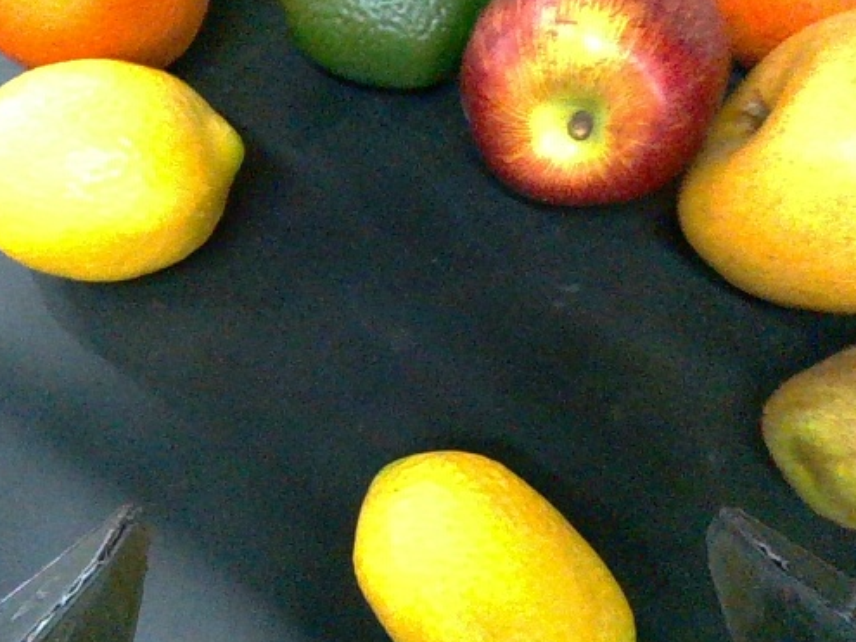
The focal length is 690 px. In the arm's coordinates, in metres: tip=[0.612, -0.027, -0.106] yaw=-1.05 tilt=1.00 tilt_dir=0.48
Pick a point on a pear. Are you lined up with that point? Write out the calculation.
Pear: at (851, 431)
Spot straight below the gripper: (374, 608)
Gap right in the image ≈ 0.124 m
Gap up in the image ≈ 0.046 m
Image right, in the arm's axes = (cos(yaw), sin(yaw)) = (cos(-1.05), sin(-1.05)) = (0.498, -0.867)
Image up, in the arm's axes = (-sin(yaw), cos(yaw)) = (0.867, 0.498)
Move = gap right × image right + gap up × image up = 0.124 × (0.498, -0.867) + 0.046 × (0.867, 0.498) = (0.102, -0.085) m
Goal = tip + move = (0.612, -0.027) + (0.102, -0.085) = (0.714, -0.112) m
Length of the move = √(0.102² + (-0.085)²) = 0.133 m
Lined up (within 0.02 m)? 0.133 ≥ 0.02, so no
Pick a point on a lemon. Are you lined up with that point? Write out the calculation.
Lemon: at (497, 596)
Spot straight below the gripper: (374, 608)
Gap right in the image ≈ 0.027 m
Gap up in the image ≈ 0.002 m
Image right, in the arm's axes = (cos(yaw), sin(yaw)) = (cos(-1.05), sin(-1.05)) = (0.498, -0.867)
Image up, in the arm's axes = (-sin(yaw), cos(yaw)) = (0.867, 0.498)
Move = gap right × image right + gap up × image up = 0.027 × (0.498, -0.867) + 0.002 × (0.867, 0.498) = (0.015, -0.022) m
Goal = tip + move = (0.612, -0.027) + (0.015, -0.022) = (0.627, -0.049) m
Length of the move = √(0.015² + (-0.022)²) = 0.027 m
Lined up (within 0.02 m)? 0.027 ≥ 0.02, so no
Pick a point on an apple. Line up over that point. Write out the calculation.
Apple: at (592, 73)
Spot straight below the gripper: (374, 608)
Gap right in the image ≈ 0.056 m
Gap up in the image ≈ 0.140 m
Image right, in the arm's axes = (cos(yaw), sin(yaw)) = (cos(-1.05), sin(-1.05)) = (0.498, -0.867)
Image up, in the arm's axes = (-sin(yaw), cos(yaw)) = (0.867, 0.498)
Move = gap right × image right + gap up × image up = 0.056 × (0.498, -0.867) + 0.140 × (0.867, 0.498) = (0.149, 0.021) m
Goal = tip + move = (0.612, -0.027) + (0.149, 0.021) = (0.761, -0.006) m
Length of the move = √(0.149² + 0.021²) = 0.150 m
Lined up already (within 0.02 m)? 0.150 ≥ 0.02, so no
